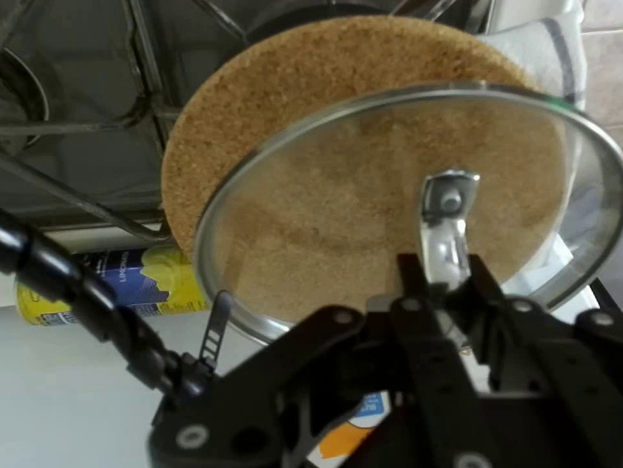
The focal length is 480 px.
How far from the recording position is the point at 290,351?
0.348ft

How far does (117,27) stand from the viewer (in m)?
0.293

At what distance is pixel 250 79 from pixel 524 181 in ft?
0.353

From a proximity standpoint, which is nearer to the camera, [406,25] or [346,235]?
[406,25]

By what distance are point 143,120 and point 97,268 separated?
118mm

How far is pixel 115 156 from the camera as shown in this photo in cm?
34.6

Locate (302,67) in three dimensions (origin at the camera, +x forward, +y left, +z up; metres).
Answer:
(0.165, 0.003, 0.057)

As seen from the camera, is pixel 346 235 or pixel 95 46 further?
pixel 95 46

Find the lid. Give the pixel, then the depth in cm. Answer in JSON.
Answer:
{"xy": [348, 214], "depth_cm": 19.2}

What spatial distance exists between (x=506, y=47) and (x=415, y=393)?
0.140 metres

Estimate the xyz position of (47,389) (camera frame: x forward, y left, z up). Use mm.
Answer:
(402, 212, -126)

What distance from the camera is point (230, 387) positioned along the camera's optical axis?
0.095 m

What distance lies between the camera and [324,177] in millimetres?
175

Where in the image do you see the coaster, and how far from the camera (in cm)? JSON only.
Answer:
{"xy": [321, 65], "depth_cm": 16.4}

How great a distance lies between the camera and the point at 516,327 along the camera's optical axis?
11.2 centimetres

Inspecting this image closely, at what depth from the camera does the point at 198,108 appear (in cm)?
17.6

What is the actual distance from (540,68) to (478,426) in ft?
0.491

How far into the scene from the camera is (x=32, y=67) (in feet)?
1.008

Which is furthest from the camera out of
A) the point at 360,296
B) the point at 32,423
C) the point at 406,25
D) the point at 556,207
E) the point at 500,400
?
the point at 32,423
